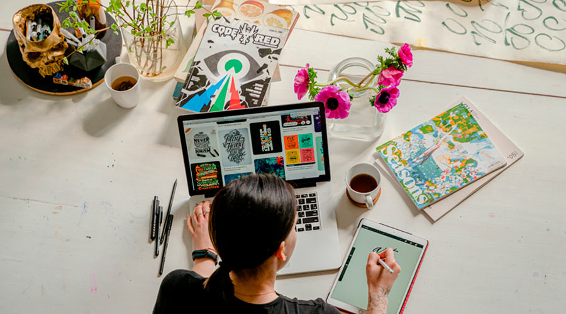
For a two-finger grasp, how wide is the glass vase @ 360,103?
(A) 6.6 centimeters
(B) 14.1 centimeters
(B)
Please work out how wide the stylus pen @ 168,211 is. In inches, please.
0.3 inches
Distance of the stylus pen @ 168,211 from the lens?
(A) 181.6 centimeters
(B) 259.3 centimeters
(A)
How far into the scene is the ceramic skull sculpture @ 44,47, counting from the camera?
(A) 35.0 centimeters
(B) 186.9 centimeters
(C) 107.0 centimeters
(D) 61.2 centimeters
(B)
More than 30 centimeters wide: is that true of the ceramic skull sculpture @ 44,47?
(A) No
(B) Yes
(A)
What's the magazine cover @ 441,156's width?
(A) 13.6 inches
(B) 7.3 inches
(B)
